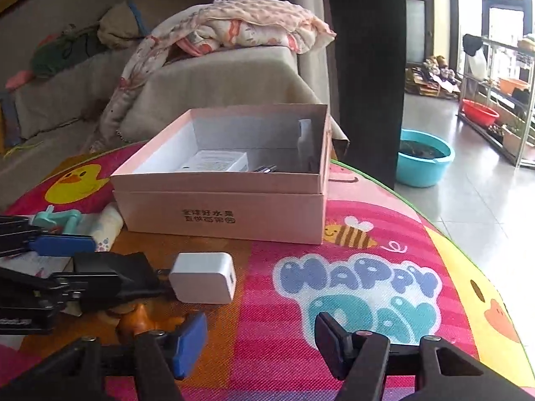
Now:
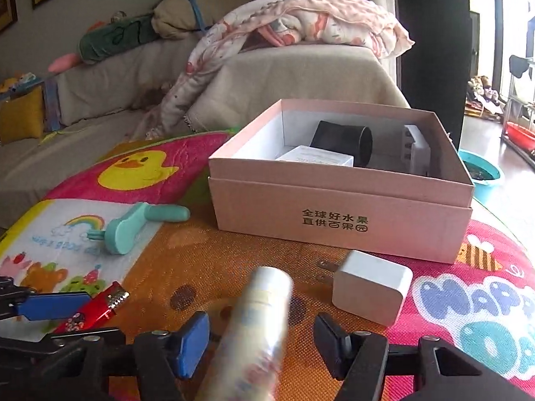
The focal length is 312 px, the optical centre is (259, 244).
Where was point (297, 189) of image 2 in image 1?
[173, 194]
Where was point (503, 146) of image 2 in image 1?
[460, 123]
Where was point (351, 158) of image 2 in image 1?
[244, 156]
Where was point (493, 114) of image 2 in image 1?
[450, 92]
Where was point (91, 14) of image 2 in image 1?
[43, 28]
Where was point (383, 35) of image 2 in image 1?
[300, 31]
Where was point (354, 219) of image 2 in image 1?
[222, 213]
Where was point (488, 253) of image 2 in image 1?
[364, 232]
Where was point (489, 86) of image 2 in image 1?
[446, 66]
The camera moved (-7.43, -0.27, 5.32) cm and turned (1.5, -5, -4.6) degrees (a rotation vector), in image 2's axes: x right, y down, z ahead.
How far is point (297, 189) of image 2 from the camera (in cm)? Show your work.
Match in image 1: (173, 194)
Lens distortion: small
Without the rotation = (173, 194) rotated by (-1.5, 5, 4.6) degrees = (206, 198)
Disparity in x = 206 - 297 = -91 px
Pixels from centre = 206 - 259 = -53 px
Depth = (focal length * move right - pixels from centre * move ahead) / disparity = (312 * (-7.43) - (-53) * 5.32) / (-91) = (-2318.16 - (-281.96)) / (-91) = -2036.2 / (-91) = 22.4 cm
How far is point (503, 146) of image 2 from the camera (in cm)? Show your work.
Match in image 1: (460, 123)
Lens distortion: too large to triangulate
Depth ≈ 176.4 cm
